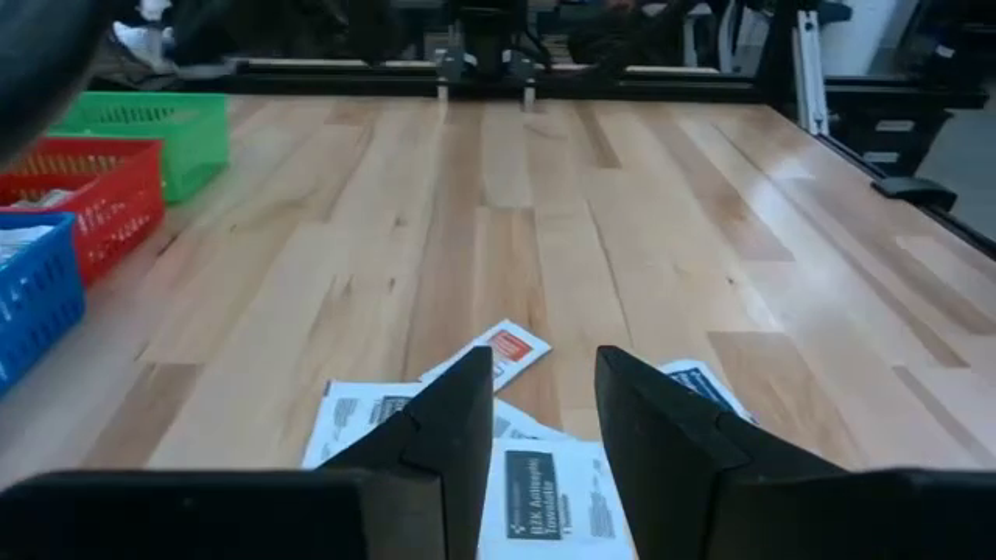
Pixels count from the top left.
If the end effector travels 300 millimeters straight along where it's pointed, does it stop short of the blue bin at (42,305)? no
How far to the left or right of where the gripper is pointing is the blue bin? Tell me briefly. Probably 237 millimeters left.
